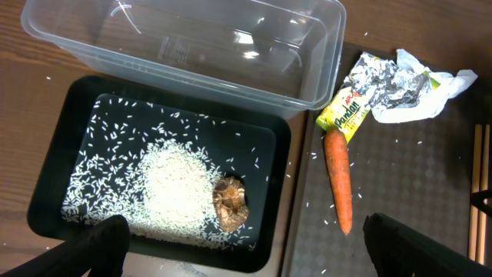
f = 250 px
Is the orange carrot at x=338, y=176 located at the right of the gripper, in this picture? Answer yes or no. yes
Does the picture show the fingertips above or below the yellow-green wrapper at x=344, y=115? below
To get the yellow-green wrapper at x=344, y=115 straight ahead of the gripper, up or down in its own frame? down
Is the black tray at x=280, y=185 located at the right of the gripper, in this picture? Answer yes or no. yes
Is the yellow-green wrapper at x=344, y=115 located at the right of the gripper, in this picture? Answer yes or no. yes
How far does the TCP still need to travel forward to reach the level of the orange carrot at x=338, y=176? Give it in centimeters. ~19.6 centimeters
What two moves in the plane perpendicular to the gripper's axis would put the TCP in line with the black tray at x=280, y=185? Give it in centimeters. 4.0 centimeters to the right / 11.7 centimeters down
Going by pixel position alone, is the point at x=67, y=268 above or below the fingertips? below
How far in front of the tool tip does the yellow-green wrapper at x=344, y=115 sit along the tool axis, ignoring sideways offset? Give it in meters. ~0.253 meters
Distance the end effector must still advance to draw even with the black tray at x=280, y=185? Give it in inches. ~7.2 inches
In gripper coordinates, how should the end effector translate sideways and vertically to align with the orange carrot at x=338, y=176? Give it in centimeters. 11.7 centimeters to the right / 11.2 centimeters down
